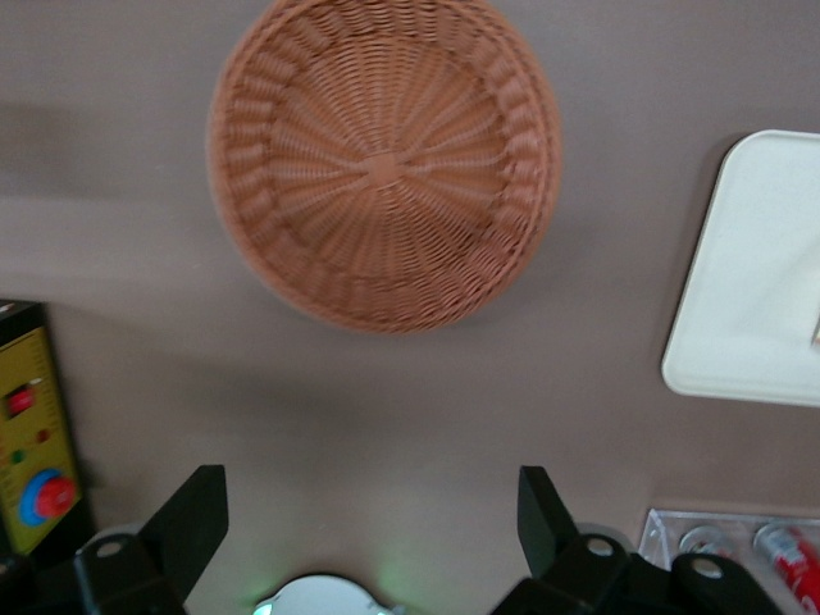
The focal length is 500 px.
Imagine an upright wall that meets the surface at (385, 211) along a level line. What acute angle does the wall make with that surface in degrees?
~89 deg.
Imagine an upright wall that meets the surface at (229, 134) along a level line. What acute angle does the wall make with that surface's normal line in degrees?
~62 deg.
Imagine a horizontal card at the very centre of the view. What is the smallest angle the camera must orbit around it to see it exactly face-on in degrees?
~21 deg.
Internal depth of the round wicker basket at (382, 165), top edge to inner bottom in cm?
~5 centimeters.
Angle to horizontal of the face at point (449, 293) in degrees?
~57 deg.
